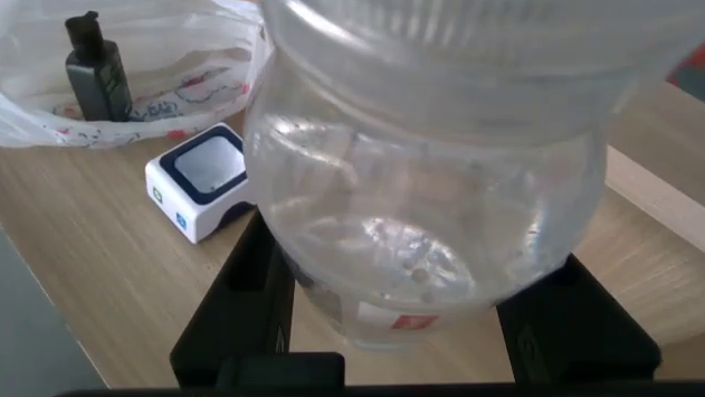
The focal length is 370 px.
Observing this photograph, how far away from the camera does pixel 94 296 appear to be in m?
0.362

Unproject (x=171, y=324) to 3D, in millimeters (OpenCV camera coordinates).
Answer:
(-182, 127, 365)

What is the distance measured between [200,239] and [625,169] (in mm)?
419

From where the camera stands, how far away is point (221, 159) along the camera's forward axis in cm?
43.0

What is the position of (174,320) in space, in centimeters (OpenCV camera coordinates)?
(-18.0, 12.3, 36.9)

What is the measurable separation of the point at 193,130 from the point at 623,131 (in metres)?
0.488

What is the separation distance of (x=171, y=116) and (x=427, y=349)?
1.550 feet

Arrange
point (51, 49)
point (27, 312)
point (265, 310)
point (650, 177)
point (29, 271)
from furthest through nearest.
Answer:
point (27, 312), point (51, 49), point (29, 271), point (650, 177), point (265, 310)

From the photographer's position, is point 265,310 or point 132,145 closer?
point 265,310

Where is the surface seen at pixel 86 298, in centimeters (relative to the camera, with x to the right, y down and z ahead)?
(-26.3, 9.9, 35.9)

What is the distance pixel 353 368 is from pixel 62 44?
1.795 feet

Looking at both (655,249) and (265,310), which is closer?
(265,310)

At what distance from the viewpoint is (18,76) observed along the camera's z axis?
455 mm

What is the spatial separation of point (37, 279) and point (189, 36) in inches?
15.71

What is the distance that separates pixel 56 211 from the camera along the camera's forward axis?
0.404 metres

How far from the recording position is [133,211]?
429 mm

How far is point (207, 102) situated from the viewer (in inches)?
22.48

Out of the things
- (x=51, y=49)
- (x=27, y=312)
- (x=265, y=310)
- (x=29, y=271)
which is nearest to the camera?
(x=265, y=310)

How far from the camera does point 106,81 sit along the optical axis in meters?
0.438

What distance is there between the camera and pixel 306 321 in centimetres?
40.3

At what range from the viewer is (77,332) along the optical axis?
33.9 cm

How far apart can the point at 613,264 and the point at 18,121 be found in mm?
730
